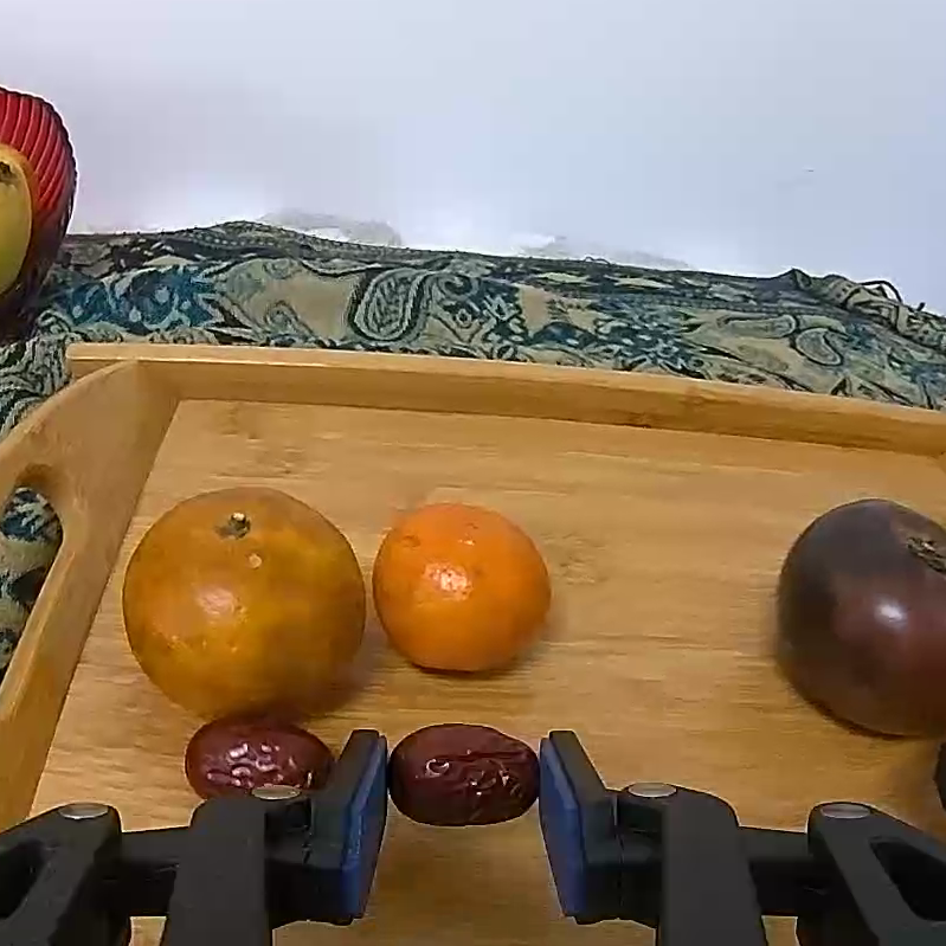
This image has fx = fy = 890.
From the camera's view, which side of the big brownish orange @ (243, 602) should I push, left or right, to slide it away from the dark red date?
Right.
Zoomed in at the top of this image and scrolling down, which of the dark red date or the big brownish orange @ (243, 602) comes into view first?
The big brownish orange.
If the big brownish orange @ (243, 602) were knocked straight sideways toward the closer of the photo's left and right edges, which edge would it head for, right or left?
Left.
If you read the image row by row starting at the top edge, which of the big brownish orange @ (243, 602) or the dark red date comes up first?
The big brownish orange.
